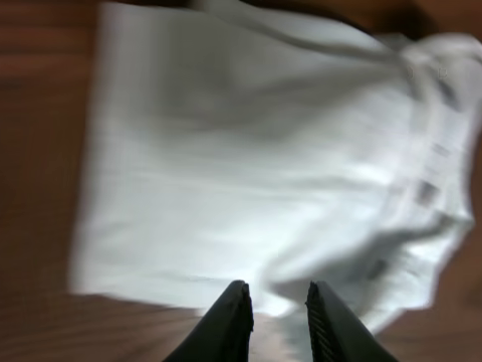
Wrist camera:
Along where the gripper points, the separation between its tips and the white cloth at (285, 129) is 5.7 inches.
